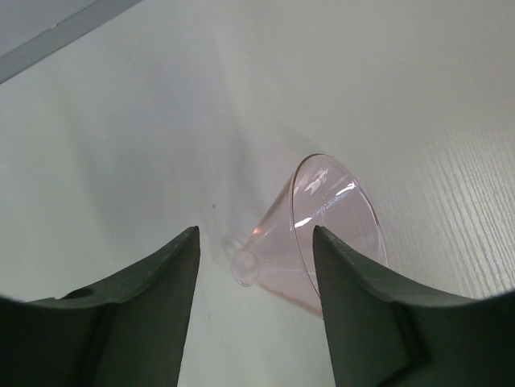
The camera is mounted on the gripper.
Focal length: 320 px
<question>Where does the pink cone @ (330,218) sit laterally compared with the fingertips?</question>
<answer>5.8 cm right</answer>
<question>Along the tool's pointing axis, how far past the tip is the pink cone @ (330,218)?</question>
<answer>Roughly 6.4 cm</answer>
